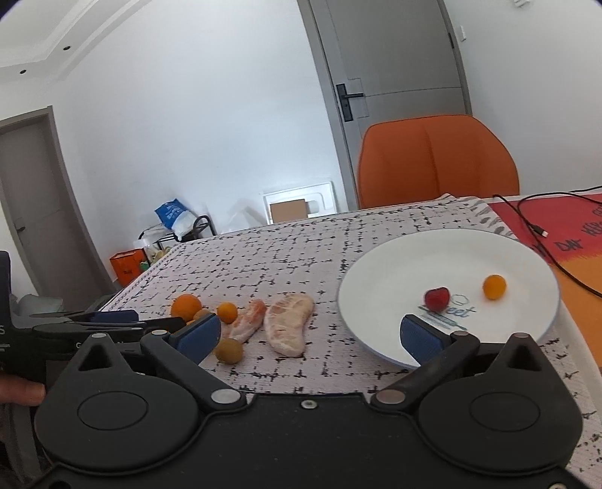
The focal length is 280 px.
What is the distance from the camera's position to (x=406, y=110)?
144.1 centimetres

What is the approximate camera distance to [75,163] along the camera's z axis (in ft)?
6.293

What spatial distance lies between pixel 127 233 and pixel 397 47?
2.598 meters

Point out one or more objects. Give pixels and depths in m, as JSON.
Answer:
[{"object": "plate", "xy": [380, 271], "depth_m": 0.290}]

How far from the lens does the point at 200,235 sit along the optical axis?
1937 millimetres

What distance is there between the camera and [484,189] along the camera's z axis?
2.181 feet

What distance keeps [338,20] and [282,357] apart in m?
1.779

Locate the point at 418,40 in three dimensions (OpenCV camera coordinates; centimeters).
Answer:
(64.1, -122.7, 122.1)

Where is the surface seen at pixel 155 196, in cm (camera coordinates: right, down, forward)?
(-123.6, -42.2, 199.9)

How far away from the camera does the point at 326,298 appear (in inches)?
12.24

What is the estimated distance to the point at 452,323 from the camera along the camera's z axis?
8.59 inches

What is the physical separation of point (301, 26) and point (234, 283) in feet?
5.485

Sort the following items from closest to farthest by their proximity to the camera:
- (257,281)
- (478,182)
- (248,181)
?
(257,281) → (478,182) → (248,181)

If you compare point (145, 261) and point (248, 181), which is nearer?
point (248, 181)

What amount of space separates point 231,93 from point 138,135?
869mm

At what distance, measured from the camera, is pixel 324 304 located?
0.982 ft

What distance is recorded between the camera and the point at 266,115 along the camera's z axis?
1.611 metres

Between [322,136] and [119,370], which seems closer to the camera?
[119,370]
